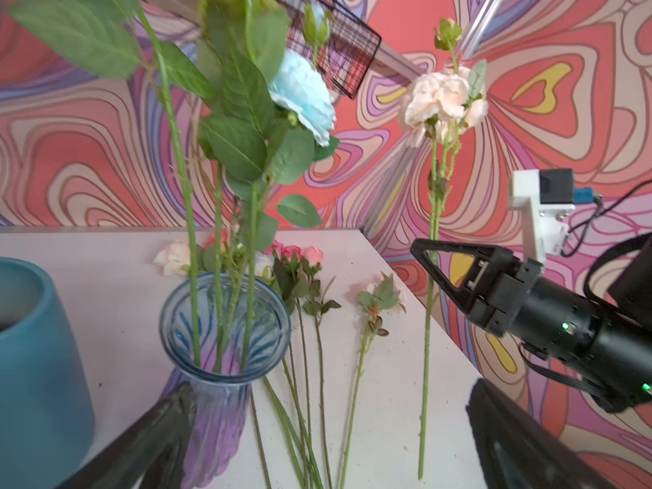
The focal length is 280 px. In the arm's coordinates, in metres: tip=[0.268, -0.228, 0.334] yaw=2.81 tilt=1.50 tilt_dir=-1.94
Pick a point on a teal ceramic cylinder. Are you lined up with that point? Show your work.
Teal ceramic cylinder: at (14, 416)
Going straight down, the gripper lands: below the image
Offset right in the image ≈ -0.152 m
Offset up in the image ≈ 0.050 m
Image right, in the arm's axes = (cos(yaw), sin(yaw)) = (cos(2.81), sin(2.81)) = (-0.946, 0.326)
Image up, in the arm's axes = (-sin(yaw), cos(yaw)) = (-0.326, -0.946)
Move = offset right * image right + offset up * image up = -0.152 * (-0.946, 0.326) + 0.050 * (-0.326, -0.946) = (0.127, -0.097) m
New position = tip + move = (0.268, -0.228) + (0.127, -0.097) = (0.395, -0.325) m
Distance to move = sqrt(0.127^2 + (-0.097)^2) = 0.160 m
Lined up (within 0.02 m)? 0.160 >= 0.02, so no
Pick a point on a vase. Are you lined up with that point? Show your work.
Vase: at (271, 313)
Going straight down, the gripper lands: below the image
Offset right in the image ≈ -0.008 m
Offset up in the image ≈ 0.136 m
Image right, in the arm's axes = (cos(yaw), sin(yaw)) = (cos(2.81), sin(2.81)) = (-0.946, 0.326)
Image up, in the arm's axes = (-sin(yaw), cos(yaw)) = (-0.326, -0.946)
Move = offset right * image right + offset up * image up = -0.008 * (-0.946, 0.326) + 0.136 * (-0.326, -0.946) = (-0.037, -0.131) m
New position = tip + move = (0.268, -0.228) + (-0.037, -0.131) = (0.231, -0.359) m
Distance to move = sqrt((-0.037)^2 + (-0.131)^2) = 0.136 m
Lined up (within 0.02 m)? 0.136 >= 0.02, so no
